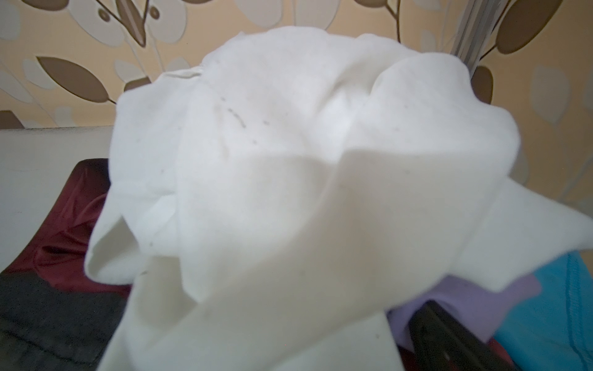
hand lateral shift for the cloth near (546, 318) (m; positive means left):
-0.192
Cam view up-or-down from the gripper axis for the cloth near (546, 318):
down
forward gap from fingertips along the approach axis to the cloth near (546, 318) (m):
0.035
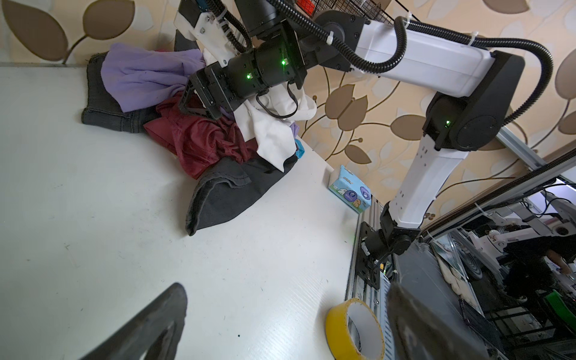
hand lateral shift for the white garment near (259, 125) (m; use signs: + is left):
0.047
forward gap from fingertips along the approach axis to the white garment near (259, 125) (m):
0.307
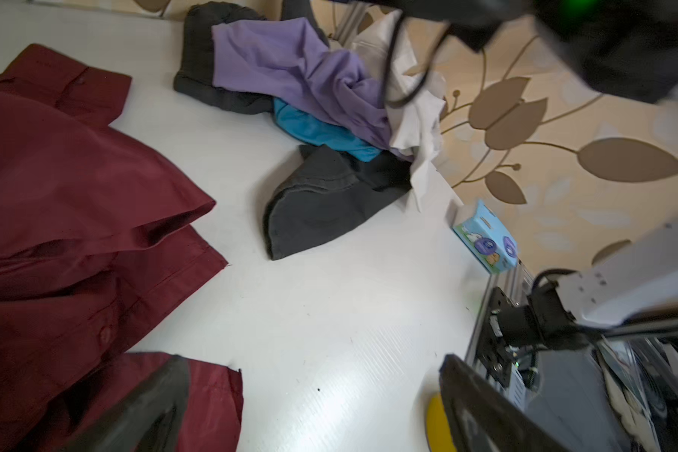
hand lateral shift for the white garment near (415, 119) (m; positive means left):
-0.162
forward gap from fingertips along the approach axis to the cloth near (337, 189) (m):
0.300
